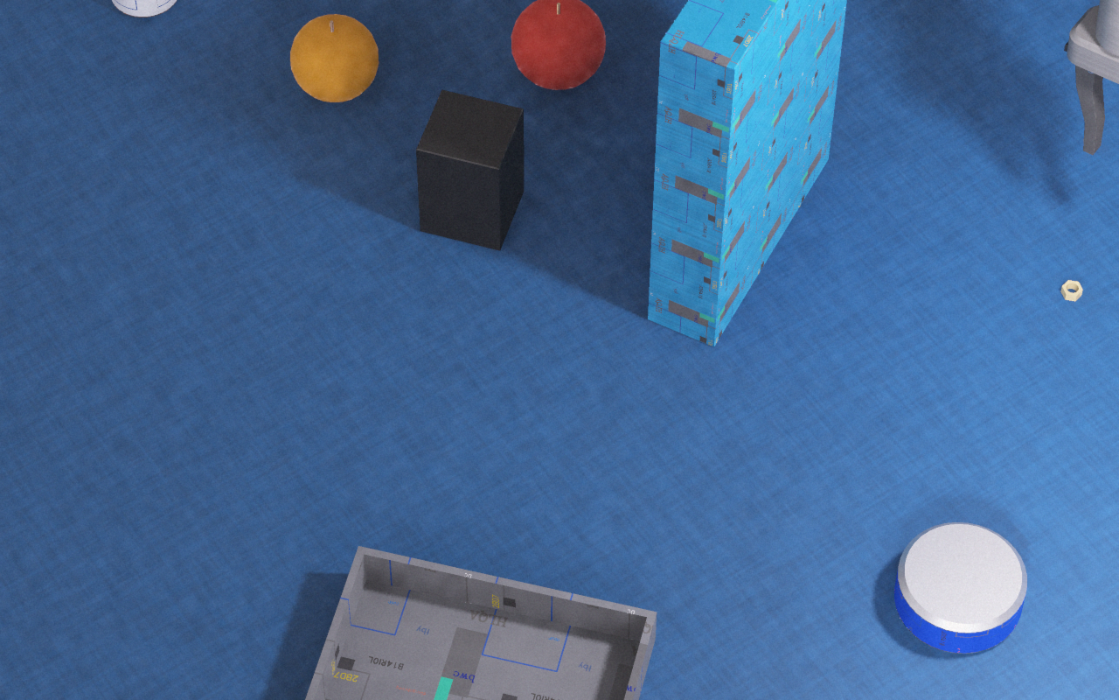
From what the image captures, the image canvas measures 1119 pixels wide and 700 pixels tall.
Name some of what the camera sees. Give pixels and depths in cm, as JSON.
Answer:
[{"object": "can", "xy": [960, 587], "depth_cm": 205.5}, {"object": "nut", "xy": [1073, 286], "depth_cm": 223.9}]

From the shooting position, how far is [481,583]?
205.9 cm

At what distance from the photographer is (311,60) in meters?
2.30

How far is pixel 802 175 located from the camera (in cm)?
225.5

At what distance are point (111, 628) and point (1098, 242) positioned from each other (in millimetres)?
757

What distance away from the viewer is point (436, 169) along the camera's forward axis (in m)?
2.21

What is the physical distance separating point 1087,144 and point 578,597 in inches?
18.68

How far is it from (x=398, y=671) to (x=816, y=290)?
427mm

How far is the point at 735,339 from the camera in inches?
87.19

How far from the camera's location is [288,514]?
212.8cm

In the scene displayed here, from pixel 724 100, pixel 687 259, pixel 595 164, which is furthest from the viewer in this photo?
pixel 595 164

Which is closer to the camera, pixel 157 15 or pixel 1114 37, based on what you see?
pixel 1114 37

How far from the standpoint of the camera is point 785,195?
222.9cm

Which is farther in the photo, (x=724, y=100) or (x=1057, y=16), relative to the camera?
(x=1057, y=16)

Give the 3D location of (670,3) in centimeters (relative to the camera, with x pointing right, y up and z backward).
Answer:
(8.5, 26.4, -240.0)

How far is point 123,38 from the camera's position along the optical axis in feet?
7.80

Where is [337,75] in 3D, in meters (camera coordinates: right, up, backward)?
(-0.163, 0.200, -2.298)

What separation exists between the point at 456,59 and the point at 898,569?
0.56 m
